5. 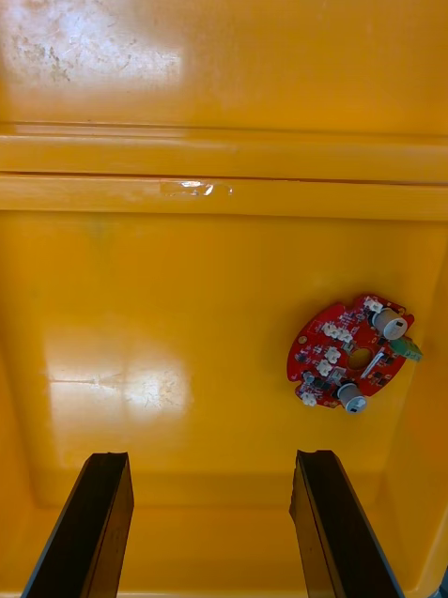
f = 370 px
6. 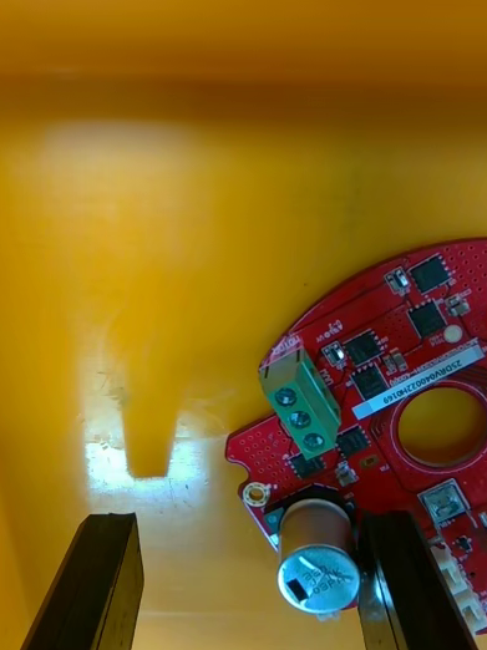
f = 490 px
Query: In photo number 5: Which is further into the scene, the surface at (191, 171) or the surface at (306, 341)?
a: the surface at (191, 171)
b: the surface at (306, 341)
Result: b
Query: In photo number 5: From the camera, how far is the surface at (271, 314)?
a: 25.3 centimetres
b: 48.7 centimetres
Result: a
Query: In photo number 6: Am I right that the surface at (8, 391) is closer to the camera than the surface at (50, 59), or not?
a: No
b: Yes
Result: a
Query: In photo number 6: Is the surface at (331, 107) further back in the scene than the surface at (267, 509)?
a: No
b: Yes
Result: a
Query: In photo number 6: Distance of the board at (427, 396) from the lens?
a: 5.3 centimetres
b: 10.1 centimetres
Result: b
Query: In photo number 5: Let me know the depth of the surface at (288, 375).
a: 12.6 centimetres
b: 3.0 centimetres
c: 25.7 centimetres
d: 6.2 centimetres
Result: c
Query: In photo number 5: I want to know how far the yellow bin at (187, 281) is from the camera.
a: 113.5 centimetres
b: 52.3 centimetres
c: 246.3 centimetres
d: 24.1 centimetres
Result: d
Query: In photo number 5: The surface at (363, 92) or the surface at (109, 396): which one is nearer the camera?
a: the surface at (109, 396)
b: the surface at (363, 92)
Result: b
